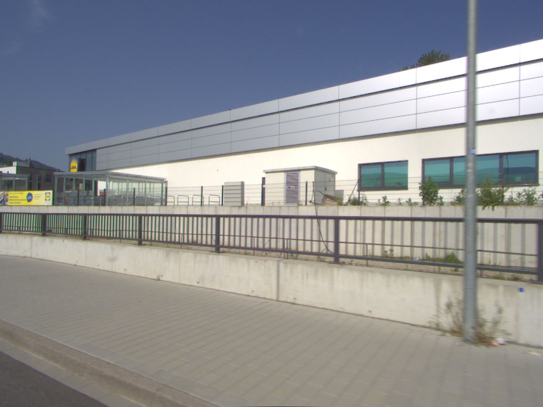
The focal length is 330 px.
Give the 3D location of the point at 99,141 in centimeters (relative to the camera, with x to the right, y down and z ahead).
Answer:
(-1772, -614, 3491)

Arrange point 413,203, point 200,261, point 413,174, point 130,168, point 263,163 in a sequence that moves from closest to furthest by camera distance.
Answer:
point 200,261, point 413,203, point 413,174, point 263,163, point 130,168

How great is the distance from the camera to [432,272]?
960 cm

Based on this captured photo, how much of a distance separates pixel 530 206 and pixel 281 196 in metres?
10.3

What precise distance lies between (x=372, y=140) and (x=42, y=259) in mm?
15518

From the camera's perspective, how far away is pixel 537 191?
13795mm

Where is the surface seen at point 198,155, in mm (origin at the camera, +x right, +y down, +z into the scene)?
(-5646, -3569, 26090)

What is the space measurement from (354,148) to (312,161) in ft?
8.96

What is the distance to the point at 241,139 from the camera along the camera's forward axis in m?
23.5

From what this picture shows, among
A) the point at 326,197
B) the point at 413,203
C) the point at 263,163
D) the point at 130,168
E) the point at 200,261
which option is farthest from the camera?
the point at 130,168

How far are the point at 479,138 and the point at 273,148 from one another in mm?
18763

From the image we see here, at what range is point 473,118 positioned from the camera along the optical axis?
3.68 meters

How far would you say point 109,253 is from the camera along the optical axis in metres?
8.13

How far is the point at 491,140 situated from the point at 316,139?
348 inches

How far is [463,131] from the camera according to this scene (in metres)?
15.5

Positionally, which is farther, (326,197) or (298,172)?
(298,172)

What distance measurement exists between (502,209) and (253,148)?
50.5ft

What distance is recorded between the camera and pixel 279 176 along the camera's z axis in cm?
1745

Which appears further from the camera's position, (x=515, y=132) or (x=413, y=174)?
(x=413, y=174)

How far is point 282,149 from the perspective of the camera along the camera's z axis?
21.7 m

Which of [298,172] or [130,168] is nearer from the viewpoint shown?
[298,172]

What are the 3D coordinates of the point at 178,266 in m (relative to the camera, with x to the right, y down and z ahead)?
(-1.87, 1.22, 6.72)

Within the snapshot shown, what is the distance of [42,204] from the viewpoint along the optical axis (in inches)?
963
